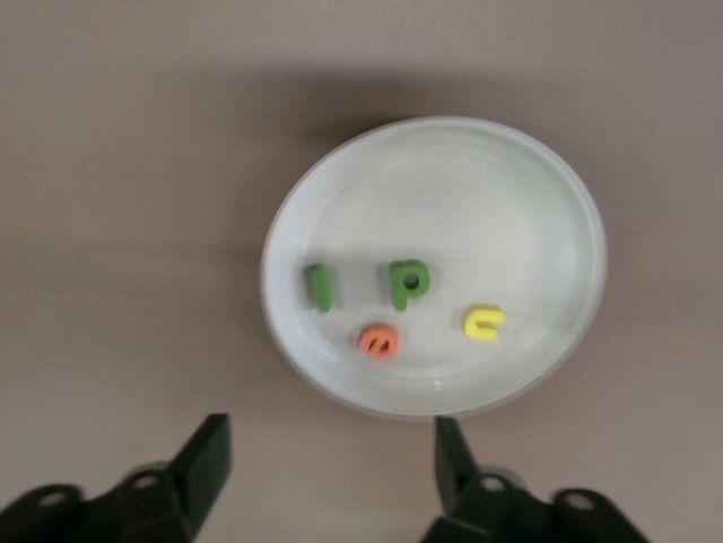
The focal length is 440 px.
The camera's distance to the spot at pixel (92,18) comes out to 223 millimetres.
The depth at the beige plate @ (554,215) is 254 millimetres.
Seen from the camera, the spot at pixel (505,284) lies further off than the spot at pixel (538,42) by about 61 millimetres.
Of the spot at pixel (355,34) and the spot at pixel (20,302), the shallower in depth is the spot at pixel (355,34).
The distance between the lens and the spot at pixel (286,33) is 224 millimetres.
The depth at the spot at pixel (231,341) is 315 millimetres.
